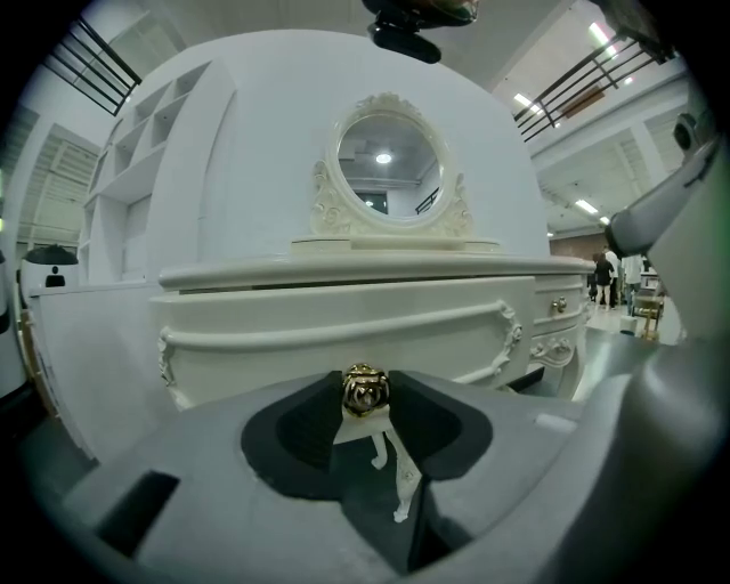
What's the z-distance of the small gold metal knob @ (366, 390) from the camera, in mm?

About 100 mm from the camera.

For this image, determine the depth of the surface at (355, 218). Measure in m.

I'd say 0.585 m.

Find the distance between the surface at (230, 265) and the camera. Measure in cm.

16.5 cm.

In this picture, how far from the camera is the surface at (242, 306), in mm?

108 mm, roughly.

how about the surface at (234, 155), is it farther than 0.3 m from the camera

Yep

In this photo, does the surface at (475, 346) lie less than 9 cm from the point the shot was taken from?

Nope

